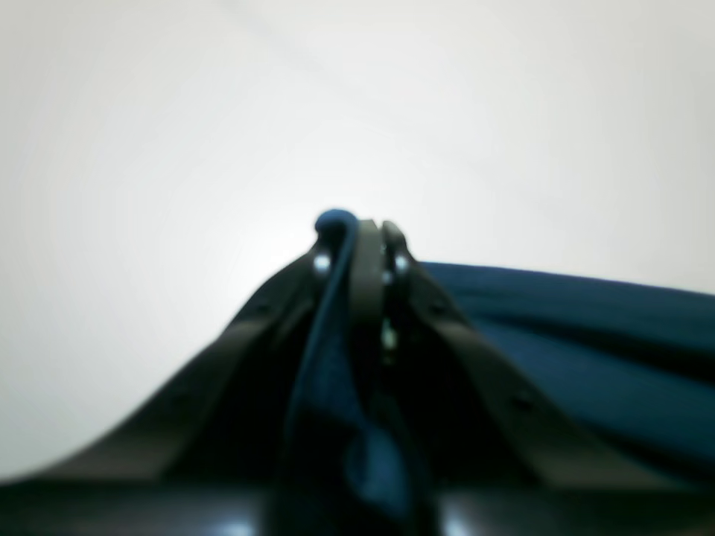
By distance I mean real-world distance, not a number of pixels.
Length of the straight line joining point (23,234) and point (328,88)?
Looks like 20.3 cm.
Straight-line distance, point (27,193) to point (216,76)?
It comes to 13.8 cm.
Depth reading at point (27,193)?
It's about 22.8 cm away.
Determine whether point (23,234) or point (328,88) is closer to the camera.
Going with point (23,234).
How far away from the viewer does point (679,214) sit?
23.6 cm or so.
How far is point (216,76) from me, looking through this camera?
I'd estimate 28.0 cm.
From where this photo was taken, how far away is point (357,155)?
The camera is 25.1 cm from point (357,155).
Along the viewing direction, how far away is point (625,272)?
21.7 cm.
